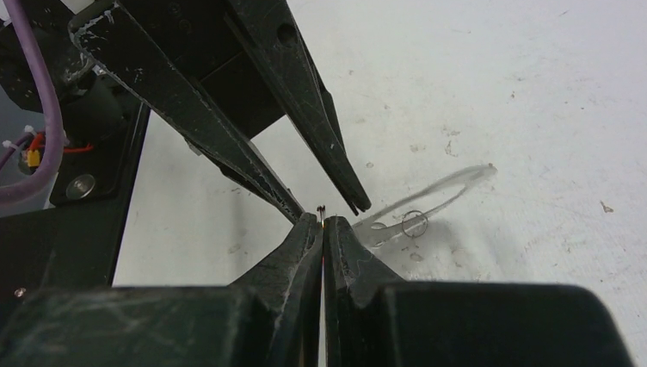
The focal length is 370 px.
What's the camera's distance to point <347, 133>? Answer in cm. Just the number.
38
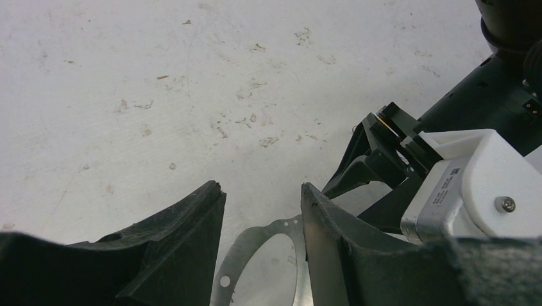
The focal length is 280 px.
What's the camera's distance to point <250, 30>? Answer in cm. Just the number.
37
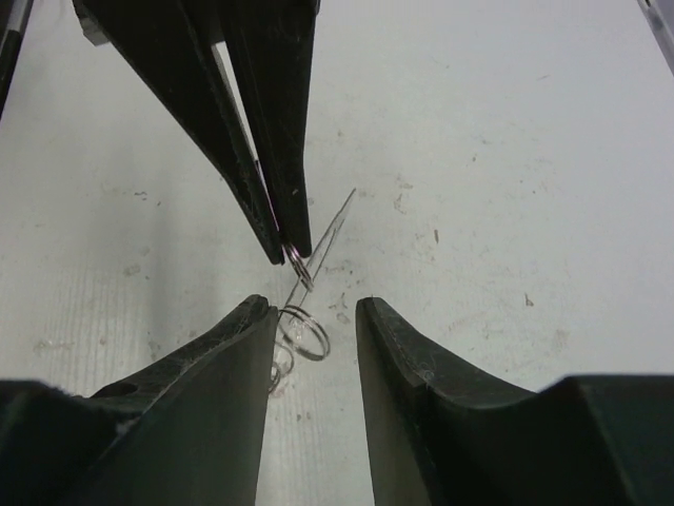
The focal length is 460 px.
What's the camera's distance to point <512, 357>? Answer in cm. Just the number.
36
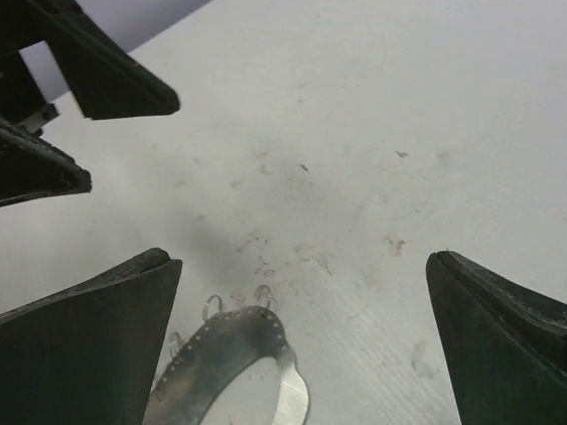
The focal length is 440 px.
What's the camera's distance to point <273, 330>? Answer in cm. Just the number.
34
